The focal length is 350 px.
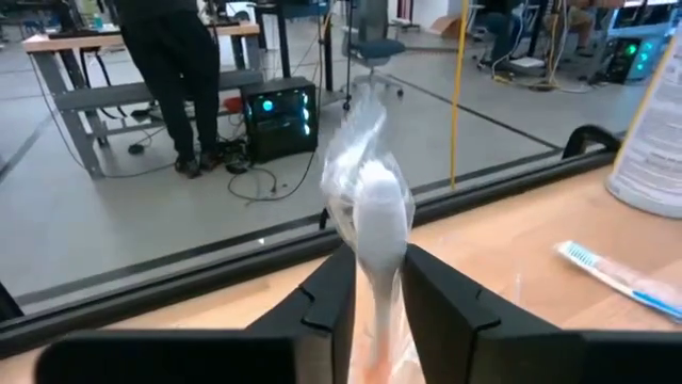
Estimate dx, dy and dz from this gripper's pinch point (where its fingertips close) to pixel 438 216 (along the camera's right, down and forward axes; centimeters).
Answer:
(9.9, 0.5, 29.0)

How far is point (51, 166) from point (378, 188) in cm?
307.7

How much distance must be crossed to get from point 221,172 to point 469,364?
2356 millimetres

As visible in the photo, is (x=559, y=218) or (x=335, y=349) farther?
(x=559, y=218)

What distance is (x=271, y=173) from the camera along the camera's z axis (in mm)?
2233

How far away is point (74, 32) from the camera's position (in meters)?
1.912

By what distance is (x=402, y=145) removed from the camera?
256.6cm

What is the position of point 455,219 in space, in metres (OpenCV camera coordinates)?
(0.129, 0.028, 0.400)

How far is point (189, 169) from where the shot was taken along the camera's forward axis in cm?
221.1

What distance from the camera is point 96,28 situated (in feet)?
6.701

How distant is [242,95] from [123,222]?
1011 millimetres

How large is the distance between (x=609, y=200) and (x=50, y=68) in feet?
8.281

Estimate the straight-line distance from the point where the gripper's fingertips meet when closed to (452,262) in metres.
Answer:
0.255

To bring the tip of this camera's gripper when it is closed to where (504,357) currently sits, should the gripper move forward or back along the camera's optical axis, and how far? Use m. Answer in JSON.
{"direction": "back", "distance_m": 0.060}

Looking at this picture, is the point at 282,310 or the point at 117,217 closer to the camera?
the point at 282,310

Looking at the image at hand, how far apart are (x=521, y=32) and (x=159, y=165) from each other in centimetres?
403.3

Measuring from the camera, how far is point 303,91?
7.502 feet

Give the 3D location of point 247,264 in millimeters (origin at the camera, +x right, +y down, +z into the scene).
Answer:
(-90, 64, 322)

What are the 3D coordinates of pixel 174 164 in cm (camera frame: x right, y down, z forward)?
(-116.4, -20.9, 236.0)

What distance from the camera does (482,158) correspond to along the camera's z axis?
2362 millimetres

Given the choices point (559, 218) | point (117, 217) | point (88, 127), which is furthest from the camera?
point (88, 127)

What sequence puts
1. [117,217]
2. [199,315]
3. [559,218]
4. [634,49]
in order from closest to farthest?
[199,315]
[559,218]
[117,217]
[634,49]

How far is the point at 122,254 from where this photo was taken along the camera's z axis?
1605mm

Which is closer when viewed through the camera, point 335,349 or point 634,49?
point 335,349

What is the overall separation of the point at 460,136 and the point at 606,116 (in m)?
1.426

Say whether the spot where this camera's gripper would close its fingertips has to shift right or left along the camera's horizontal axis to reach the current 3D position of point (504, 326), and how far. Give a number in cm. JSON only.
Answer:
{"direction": "right", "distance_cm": 1.7}

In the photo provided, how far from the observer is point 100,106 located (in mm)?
2030
